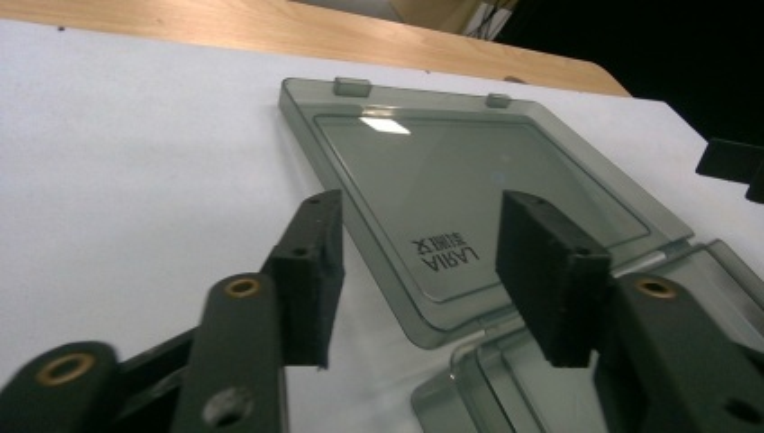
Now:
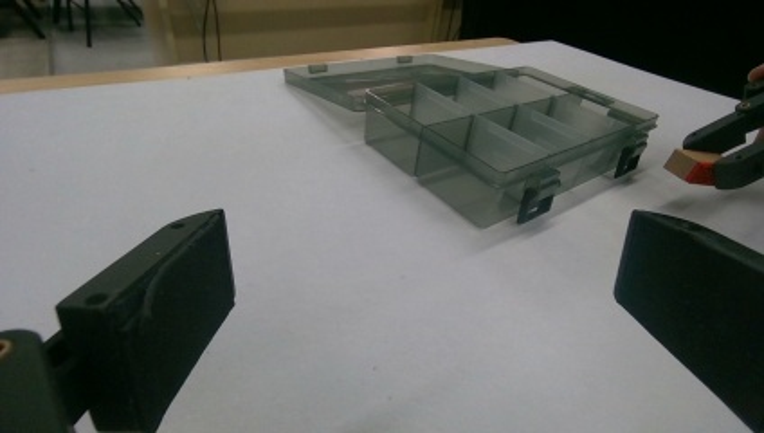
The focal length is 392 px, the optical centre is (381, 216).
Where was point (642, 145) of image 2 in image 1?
out of view
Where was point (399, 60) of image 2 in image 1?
[489, 101]
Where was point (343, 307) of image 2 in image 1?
out of view
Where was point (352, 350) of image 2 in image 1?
out of view
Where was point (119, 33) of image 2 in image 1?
out of view
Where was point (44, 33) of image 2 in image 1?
out of view
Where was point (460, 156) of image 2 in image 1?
out of view
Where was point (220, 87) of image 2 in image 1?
[126, 87]
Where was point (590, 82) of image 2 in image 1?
[725, 218]
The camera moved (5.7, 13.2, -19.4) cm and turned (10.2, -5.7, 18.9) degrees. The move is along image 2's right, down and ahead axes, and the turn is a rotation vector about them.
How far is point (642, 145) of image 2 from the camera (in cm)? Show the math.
In image 1: out of view, so can't triangulate
Depth by eye ≈ 29.0 cm
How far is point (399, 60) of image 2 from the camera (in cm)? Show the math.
In image 1: (489, 101)
Lens distortion: small
With the camera's turn undone = (489, 101) rotated by (-10.2, 5.7, -18.9) degrees = (494, 136)
Parallax in x = 494 - 399 = 95 px
Pixels from centre = 494 - 381 = 113 px
Depth = (focal length * move right - pixels from centre * move ahead) / parallax = (392 * 5.7 - 113 * (-19.4)) / 95 = (2234.4 - (-2192.2)) / 95 = 4426.6 / 95 = 46.6 cm
